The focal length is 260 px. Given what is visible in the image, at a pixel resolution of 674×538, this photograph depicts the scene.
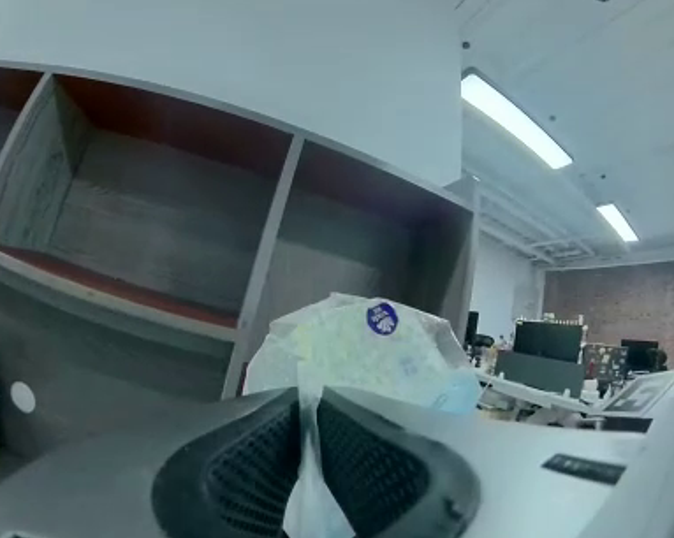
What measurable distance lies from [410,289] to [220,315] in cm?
29.6

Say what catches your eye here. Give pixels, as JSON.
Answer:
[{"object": "pack", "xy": [368, 347]}]

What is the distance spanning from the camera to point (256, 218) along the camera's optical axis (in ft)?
1.197

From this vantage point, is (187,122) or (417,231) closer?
(187,122)

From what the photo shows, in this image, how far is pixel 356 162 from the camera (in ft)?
0.948

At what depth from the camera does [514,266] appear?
4.297m

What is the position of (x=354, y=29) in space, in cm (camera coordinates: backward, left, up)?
(-46.1, -5.0, 53.3)

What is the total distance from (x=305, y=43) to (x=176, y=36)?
250mm

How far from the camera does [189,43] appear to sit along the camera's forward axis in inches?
13.38

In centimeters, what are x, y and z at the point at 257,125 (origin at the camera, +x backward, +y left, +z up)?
(-24.8, 8.2, 15.1)

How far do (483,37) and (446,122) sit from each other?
171.3cm

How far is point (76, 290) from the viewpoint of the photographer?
175 millimetres

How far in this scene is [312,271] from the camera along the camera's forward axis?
0.394 m

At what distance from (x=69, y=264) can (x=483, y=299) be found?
4.602 metres

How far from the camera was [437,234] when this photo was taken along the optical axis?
403 millimetres

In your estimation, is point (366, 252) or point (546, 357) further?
point (546, 357)

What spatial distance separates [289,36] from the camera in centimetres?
40.9

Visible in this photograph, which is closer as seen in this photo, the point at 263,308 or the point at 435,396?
the point at 435,396
